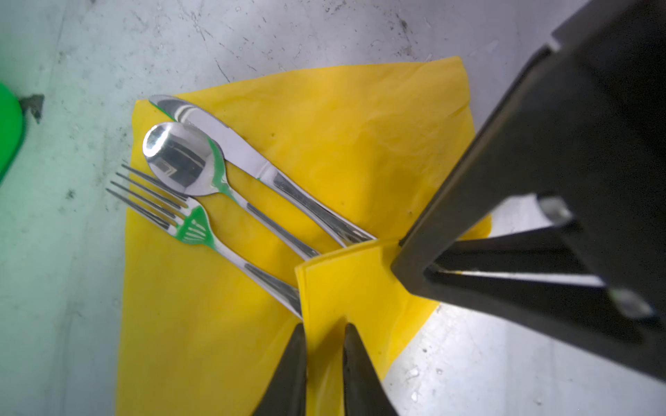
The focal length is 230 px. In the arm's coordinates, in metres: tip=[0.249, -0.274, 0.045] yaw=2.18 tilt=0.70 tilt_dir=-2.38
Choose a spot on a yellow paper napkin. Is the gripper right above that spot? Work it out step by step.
Yellow paper napkin: at (360, 143)
Where the gripper would land: (325, 340)
Error right in the picture ≈ 0.017 m
Error up in the picture ≈ 0.088 m
Picture right, in the arm's axes = (cos(yaw), sin(yaw)) = (cos(2.18), sin(2.18)) = (-0.572, 0.820)
Picture up, in the arm's axes = (-sin(yaw), cos(yaw)) = (-0.820, -0.572)
Move = error right × picture right + error up × picture up = 0.017 × (-0.572, 0.820) + 0.088 × (-0.820, -0.572) = (-0.082, -0.036) m
New position = tip + move = (0.249, -0.274) + (-0.082, -0.036) = (0.167, -0.310) m
Length of the move = √((-0.082)² + (-0.036)²) = 0.090 m
Lined up (within 0.02 m)? 0.090 ≥ 0.02, so no
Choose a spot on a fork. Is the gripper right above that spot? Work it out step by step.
Fork: at (191, 223)
Where the gripper would land: (325, 340)
Error right in the picture ≈ -0.079 m
Error up in the picture ≈ 0.049 m
Picture right, in the arm's axes = (cos(yaw), sin(yaw)) = (cos(2.18), sin(2.18)) = (-0.572, 0.820)
Picture up, in the arm's axes = (-sin(yaw), cos(yaw)) = (-0.820, -0.572)
Move = error right × picture right + error up × picture up = -0.079 × (-0.572, 0.820) + 0.049 × (-0.820, -0.572) = (0.005, -0.093) m
New position = tip + move = (0.249, -0.274) + (0.005, -0.093) = (0.254, -0.367) m
Length of the move = √(0.005² + (-0.093)²) = 0.093 m
Lined up (within 0.02 m)? 0.093 ≥ 0.02, so no
